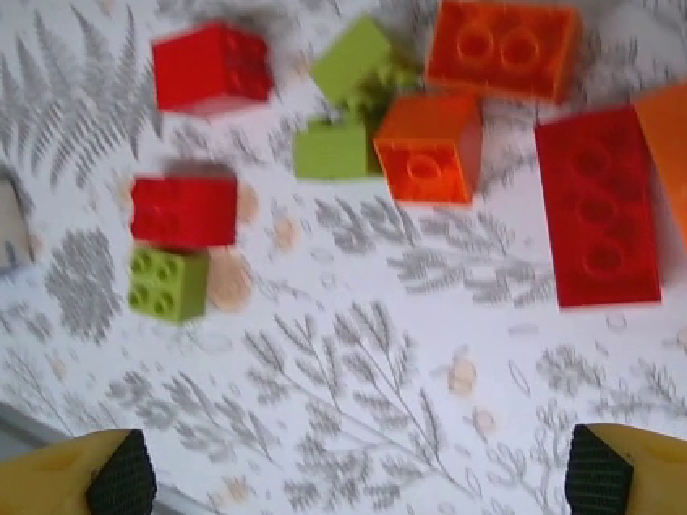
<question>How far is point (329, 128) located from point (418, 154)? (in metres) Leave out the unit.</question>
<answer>0.035</answer>
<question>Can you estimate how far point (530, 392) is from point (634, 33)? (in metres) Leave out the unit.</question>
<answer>0.135</answer>
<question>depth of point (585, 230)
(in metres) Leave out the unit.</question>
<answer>0.205</answer>
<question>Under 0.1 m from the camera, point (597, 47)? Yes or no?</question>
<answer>no</answer>
